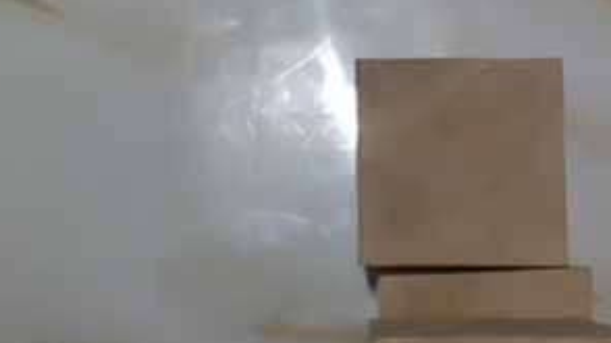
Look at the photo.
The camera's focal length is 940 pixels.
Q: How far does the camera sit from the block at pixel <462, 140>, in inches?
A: 10.2
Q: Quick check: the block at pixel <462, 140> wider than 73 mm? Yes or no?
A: No
